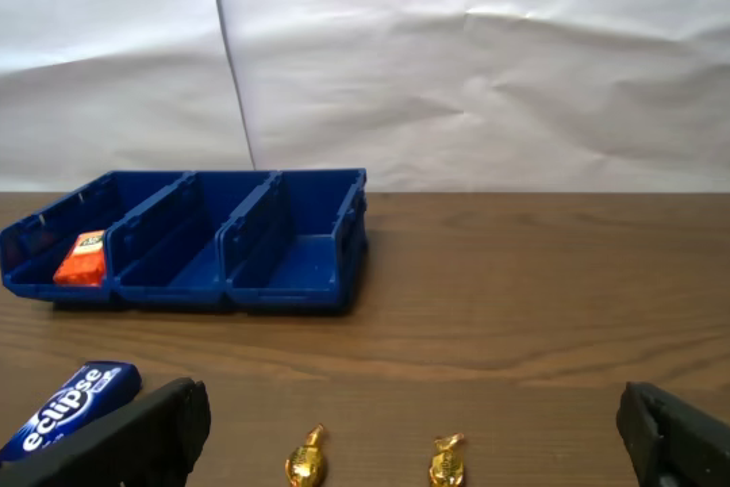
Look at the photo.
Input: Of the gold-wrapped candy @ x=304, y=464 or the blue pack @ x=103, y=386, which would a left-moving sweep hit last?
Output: the blue pack
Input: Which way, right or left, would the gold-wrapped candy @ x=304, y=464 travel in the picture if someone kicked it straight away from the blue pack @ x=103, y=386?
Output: right
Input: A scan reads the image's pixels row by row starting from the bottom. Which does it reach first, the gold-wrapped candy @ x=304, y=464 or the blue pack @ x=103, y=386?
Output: the gold-wrapped candy
